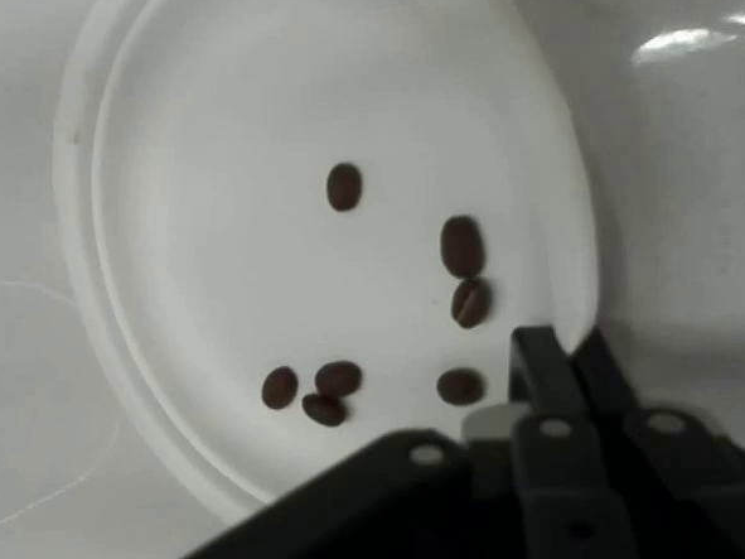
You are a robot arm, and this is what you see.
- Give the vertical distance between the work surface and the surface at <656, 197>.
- 0.0 cm
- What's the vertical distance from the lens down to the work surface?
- 16.5 cm
